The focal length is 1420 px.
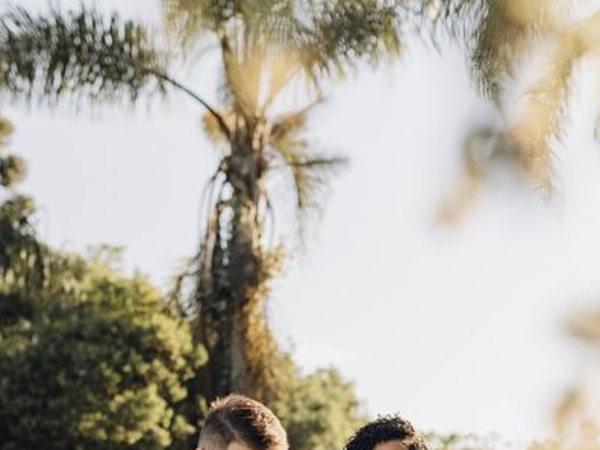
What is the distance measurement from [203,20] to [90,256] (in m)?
15.2

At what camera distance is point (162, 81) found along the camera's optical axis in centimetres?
1671

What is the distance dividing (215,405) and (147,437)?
53.6 ft

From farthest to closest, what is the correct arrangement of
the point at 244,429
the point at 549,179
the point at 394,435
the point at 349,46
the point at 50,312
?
the point at 50,312 → the point at 349,46 → the point at 549,179 → the point at 394,435 → the point at 244,429

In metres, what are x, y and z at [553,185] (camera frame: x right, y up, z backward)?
(2.28, 0.35, -12.72)

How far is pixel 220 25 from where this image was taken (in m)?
16.2

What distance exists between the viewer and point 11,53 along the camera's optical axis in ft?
54.5

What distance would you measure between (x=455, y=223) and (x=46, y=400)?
383 inches

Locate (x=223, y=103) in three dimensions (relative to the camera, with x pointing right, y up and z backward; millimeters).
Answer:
(-877, 1390, -16358)

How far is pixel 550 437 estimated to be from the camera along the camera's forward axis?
44.5 feet

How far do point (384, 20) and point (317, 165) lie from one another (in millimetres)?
3538

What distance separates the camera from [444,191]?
1288 centimetres

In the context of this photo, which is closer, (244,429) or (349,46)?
(244,429)

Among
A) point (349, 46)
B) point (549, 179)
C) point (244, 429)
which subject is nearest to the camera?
point (244, 429)

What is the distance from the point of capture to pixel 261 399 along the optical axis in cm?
1618

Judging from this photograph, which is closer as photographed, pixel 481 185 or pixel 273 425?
pixel 273 425

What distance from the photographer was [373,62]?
1541 cm

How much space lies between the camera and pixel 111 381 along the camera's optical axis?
20400 mm

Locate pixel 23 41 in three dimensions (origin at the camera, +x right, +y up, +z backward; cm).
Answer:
(-321, 213, -1664)

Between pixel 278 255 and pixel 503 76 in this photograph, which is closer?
pixel 503 76

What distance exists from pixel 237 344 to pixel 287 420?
7.91m

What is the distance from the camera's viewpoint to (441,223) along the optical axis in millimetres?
12870

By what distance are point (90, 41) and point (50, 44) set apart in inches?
17.9
